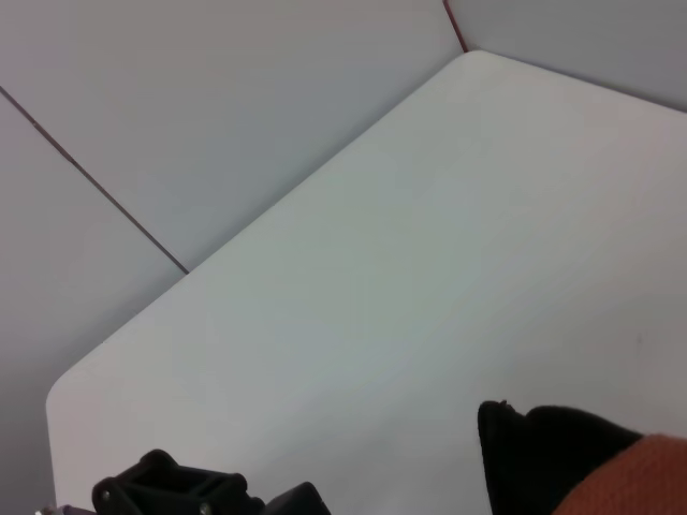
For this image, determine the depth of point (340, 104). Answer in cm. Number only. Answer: 71.5
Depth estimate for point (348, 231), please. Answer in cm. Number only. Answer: 60.6
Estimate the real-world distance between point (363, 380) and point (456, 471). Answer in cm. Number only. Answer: 10.6
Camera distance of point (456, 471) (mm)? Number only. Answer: 395
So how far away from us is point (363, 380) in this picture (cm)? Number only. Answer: 47.7
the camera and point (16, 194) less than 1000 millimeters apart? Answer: yes
